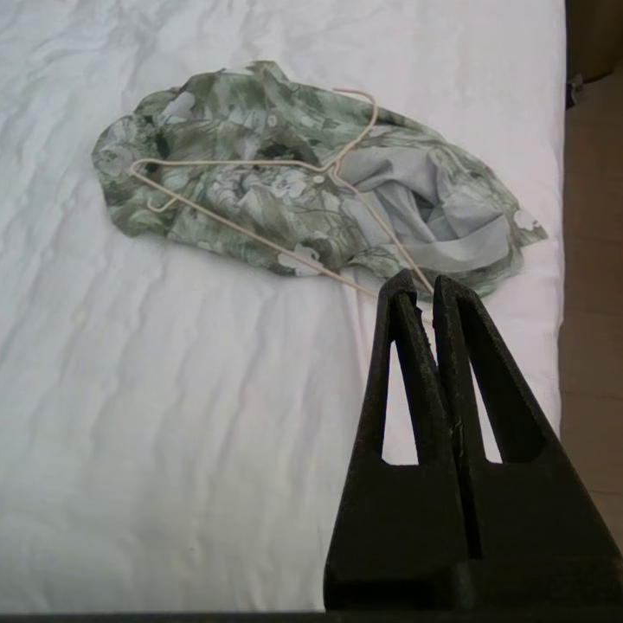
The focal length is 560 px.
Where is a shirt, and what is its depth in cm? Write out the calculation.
Pixel: (299, 183)
Endpoints: (110, 125), (544, 237)
Size in the image = sqrt((544 - 110)^2 + (237 - 125)^2) = 448 px
Physical size: about 53.4 cm
Depth = focal length * physical size / size in the image = 560 * 53.4 / 448 = 66.8 cm
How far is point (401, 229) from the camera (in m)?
0.609
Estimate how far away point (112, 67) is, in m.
0.751
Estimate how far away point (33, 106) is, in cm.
71.8
